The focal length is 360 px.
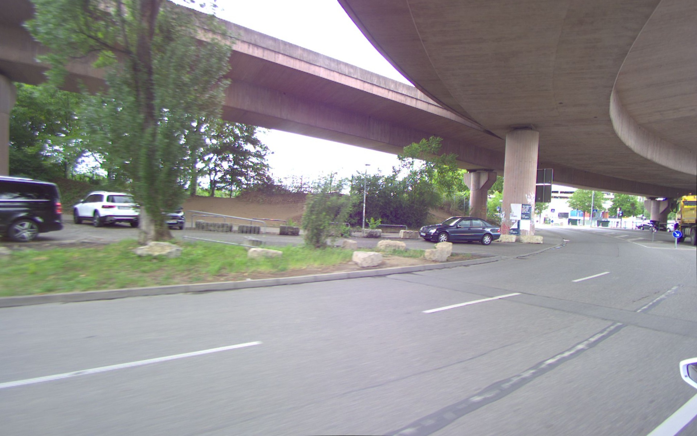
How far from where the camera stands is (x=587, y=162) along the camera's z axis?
33971mm

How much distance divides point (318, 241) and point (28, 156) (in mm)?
30096

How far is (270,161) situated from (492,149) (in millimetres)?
26290

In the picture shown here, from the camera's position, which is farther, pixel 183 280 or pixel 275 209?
pixel 275 209

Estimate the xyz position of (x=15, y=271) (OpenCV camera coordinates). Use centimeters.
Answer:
(-670, 98, 714)

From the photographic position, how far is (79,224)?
16518mm

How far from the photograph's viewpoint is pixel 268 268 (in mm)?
9390

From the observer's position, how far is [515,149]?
77.1 ft

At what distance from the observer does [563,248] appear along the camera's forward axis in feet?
61.3

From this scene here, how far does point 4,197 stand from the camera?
10.6 m

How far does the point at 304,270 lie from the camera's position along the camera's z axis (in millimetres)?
9652

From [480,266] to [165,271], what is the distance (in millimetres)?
9469

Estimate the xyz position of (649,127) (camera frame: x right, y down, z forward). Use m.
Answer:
(23.29, -6.98, 27.94)

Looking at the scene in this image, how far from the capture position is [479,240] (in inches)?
812

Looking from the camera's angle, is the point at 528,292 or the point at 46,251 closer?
the point at 528,292

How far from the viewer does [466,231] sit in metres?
19.1

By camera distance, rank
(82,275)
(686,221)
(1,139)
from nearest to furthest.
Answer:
(82,275) → (1,139) → (686,221)

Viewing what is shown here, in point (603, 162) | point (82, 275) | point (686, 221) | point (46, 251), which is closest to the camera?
point (82, 275)

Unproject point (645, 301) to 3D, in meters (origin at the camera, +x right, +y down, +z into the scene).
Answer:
(5.81, 1.53, 7.04)

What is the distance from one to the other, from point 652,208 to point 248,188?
59.4 metres

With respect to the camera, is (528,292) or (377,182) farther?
(377,182)

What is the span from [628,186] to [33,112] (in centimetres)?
6950

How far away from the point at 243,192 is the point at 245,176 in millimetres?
1304
